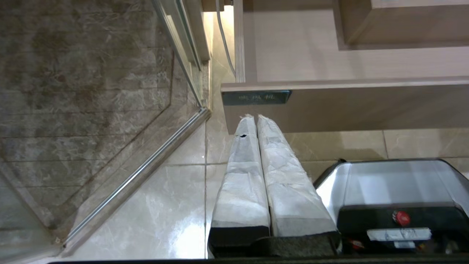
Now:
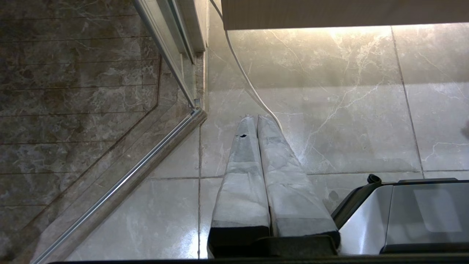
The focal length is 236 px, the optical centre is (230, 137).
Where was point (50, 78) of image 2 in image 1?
[80, 82]
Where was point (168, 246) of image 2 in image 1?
[180, 219]
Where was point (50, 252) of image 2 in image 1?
[86, 222]
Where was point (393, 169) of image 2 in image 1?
[364, 157]
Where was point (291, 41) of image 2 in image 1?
hidden
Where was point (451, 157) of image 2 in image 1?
[411, 148]
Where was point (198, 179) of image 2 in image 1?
[205, 165]
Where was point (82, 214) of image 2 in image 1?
[111, 193]
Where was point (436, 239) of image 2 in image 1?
[380, 201]
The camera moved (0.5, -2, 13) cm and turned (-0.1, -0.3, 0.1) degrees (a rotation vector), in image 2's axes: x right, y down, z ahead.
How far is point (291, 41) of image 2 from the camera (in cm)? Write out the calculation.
Same point in image 1: hidden, so can't triangulate
Depth by eye ≈ 69.0 cm
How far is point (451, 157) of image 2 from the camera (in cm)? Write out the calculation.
Same point in image 1: (411, 148)
Lens distortion: too large to triangulate
Depth by eye ≈ 59.2 cm
